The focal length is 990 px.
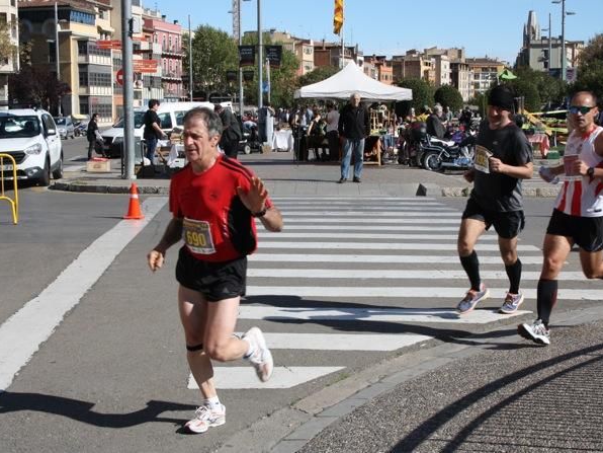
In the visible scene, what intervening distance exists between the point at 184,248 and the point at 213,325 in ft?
1.65

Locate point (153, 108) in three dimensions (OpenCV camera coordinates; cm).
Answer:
(-367, -291, 2464)

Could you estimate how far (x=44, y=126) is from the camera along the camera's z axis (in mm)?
24235

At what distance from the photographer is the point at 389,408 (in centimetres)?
584

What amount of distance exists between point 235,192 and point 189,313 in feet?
2.39

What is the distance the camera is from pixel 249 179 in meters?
5.33

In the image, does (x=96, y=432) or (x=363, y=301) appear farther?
(x=363, y=301)

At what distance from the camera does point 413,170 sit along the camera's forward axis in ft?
86.4

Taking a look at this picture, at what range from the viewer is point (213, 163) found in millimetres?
5460

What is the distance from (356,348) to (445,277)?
128 inches

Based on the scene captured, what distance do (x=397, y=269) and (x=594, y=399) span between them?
5.43 metres

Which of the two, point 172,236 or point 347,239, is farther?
point 347,239

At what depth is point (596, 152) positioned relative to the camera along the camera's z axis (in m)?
7.47

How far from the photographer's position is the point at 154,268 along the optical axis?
5723mm

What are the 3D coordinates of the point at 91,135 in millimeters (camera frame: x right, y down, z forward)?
(-7288, -3161, 34538)

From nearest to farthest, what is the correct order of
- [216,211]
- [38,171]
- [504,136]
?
[216,211] < [504,136] < [38,171]

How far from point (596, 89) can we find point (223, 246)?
227 ft

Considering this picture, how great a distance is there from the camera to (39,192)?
72.7 ft

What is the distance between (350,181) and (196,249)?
57.7 ft

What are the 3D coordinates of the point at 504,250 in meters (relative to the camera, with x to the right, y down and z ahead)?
(1.73, 0.21, 8.45)

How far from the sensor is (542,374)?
652 cm

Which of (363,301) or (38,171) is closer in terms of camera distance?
(363,301)

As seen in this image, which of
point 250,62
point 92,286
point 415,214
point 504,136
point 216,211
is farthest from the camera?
point 250,62
